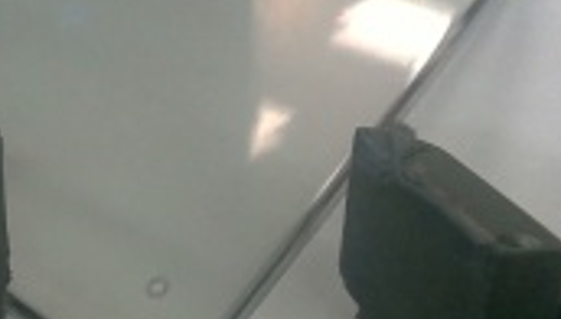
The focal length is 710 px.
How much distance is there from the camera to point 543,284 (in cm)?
7.4

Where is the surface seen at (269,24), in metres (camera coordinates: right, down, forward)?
(-0.003, -0.030, 0.164)

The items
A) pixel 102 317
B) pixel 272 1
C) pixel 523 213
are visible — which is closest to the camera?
pixel 523 213

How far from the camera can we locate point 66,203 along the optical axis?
15.4 cm

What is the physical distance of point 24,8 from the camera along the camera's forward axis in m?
0.19

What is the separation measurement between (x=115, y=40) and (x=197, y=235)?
0.06 metres

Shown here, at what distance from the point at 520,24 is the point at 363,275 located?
77 mm

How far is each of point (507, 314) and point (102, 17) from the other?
13.5cm

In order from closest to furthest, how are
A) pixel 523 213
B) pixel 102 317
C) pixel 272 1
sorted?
pixel 523 213, pixel 102 317, pixel 272 1

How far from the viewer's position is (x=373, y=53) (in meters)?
0.15

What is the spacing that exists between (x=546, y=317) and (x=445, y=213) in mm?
14

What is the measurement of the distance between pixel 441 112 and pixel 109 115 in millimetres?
72

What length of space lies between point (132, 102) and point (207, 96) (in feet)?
0.06

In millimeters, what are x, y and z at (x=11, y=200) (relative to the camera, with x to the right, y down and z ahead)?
(-63, 9, 158)

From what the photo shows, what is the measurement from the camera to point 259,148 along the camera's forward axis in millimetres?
149

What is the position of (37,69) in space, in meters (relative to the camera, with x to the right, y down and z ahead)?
(-0.063, -0.023, 0.176)

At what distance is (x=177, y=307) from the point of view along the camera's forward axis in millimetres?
136

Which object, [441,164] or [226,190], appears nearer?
[441,164]

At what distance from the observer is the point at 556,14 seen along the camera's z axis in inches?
5.82

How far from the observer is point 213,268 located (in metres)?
0.14

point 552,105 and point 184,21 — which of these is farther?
point 184,21

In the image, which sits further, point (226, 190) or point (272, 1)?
point (272, 1)

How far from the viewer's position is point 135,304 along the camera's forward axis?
0.14 m
